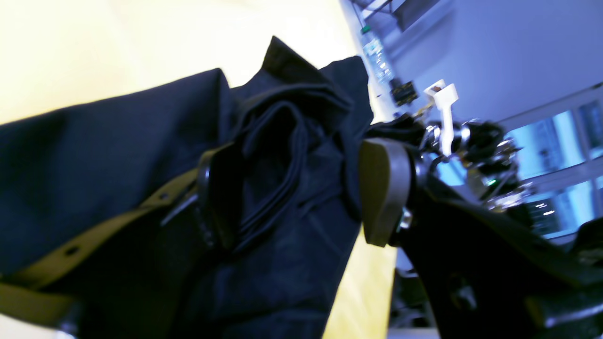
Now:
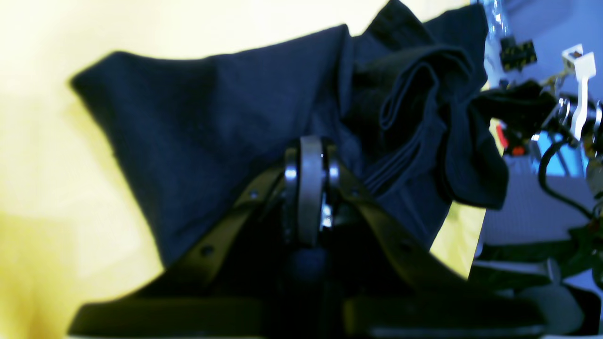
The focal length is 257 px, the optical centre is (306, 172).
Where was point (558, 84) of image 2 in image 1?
[426, 115]
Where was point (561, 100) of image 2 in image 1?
[430, 126]
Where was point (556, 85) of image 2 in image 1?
[424, 115]
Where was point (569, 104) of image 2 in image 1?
[438, 128]
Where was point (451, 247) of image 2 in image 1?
[372, 261]
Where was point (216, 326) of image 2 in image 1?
on the gripper
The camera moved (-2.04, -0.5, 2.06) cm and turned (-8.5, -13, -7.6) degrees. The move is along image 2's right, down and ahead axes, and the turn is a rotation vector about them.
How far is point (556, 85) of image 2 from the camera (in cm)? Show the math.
Match in image 1: (424, 115)
Lens distortion: small
Without the rotation = (424, 115) rotated by (8.5, 13, 7.6) degrees = (523, 85)
Parallax in x = 523 − 556 = -33 px
Pixels from centre = 523 − 306 = 217 px
Depth = (focal length × move right − pixels from centre × move ahead) ÷ parallax = (257 × (-2.04) − 217 × 2.06) ÷ (-33) = (-524.28 − 447.02) ÷ (-33) = -971.3 ÷ (-33) = 29.4 cm
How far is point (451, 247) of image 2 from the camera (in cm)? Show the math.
Match in image 1: (372, 261)
Lens distortion: small
Without the rotation = (372, 261) rotated by (8.5, 13, 7.6) degrees = (424, 238)
Parallax in x = 424 − 451 = -27 px
Pixels from centre = 424 − 306 = 118 px
Depth = (focal length × move right − pixels from centre × move ahead) ÷ parallax = (257 × (-2.04) − 118 × 2.06) ÷ (-27) = (-524.28 − 243.08) ÷ (-27) = -767.36 ÷ (-27) = 28.4 cm
